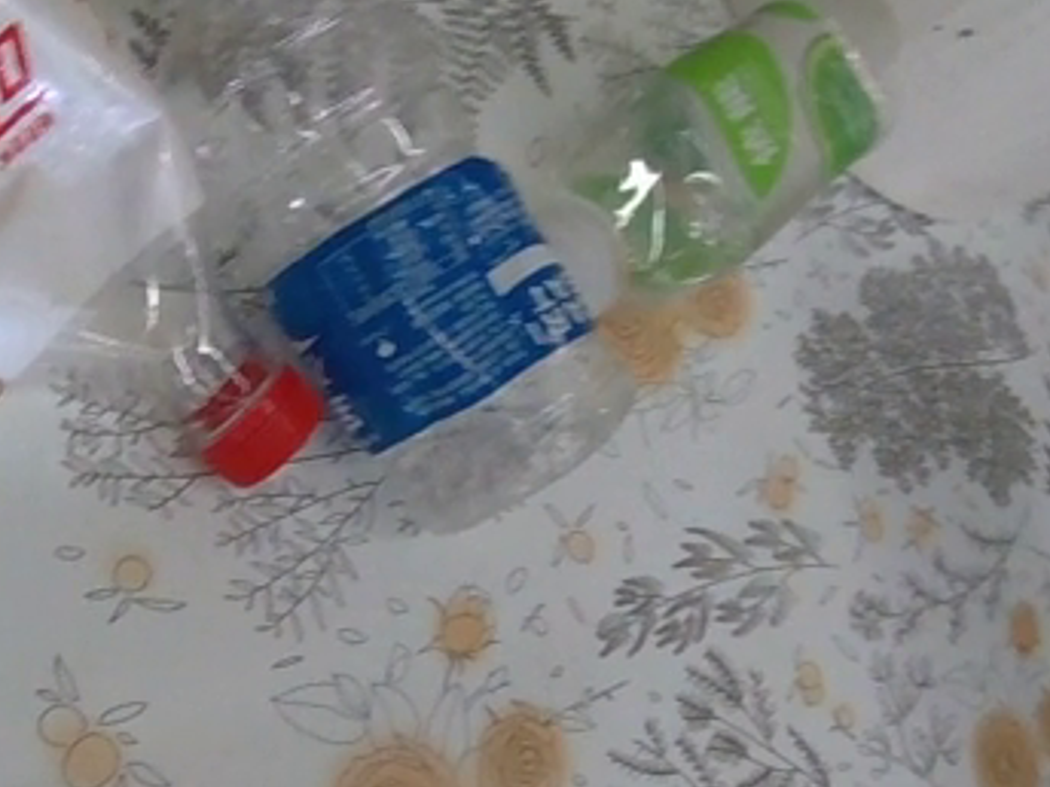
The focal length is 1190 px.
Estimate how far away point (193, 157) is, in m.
0.255
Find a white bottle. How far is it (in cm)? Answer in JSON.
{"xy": [395, 248], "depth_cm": 25.2}
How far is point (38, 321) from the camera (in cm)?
23.7
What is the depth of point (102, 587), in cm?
26.2
